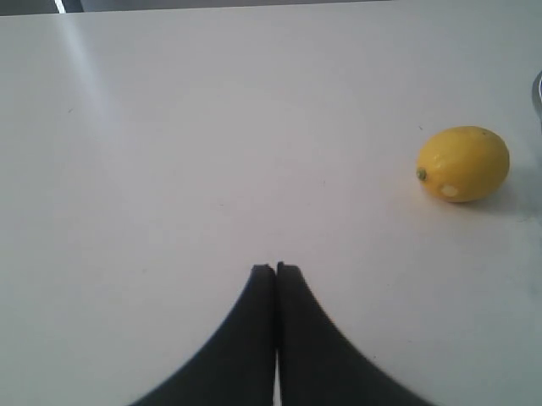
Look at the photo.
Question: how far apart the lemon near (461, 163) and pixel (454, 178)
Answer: 0.5 inches

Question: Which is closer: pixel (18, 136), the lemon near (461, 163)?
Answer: The lemon near (461, 163)

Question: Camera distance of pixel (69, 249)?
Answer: 11.8 inches

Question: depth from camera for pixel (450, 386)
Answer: 8.7 inches

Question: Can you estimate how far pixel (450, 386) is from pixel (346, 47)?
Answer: 16.7 inches

